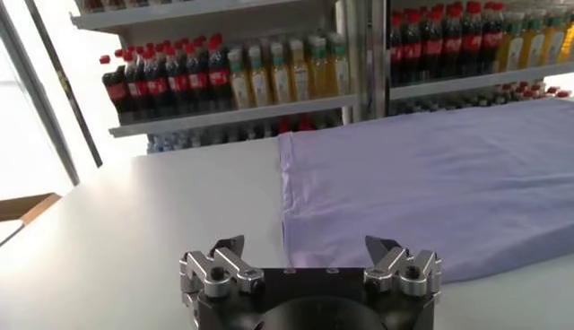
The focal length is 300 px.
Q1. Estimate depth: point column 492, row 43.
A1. Estimated at 103.0 centimeters.

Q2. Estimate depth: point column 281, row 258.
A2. Estimated at 27.7 centimeters.

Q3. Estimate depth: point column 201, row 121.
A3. Estimated at 105.5 centimeters.

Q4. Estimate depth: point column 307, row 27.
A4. Estimated at 128.8 centimeters.

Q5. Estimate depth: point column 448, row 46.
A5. Estimated at 102.8 centimeters.

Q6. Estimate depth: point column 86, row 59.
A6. Estimated at 149.6 centimeters.

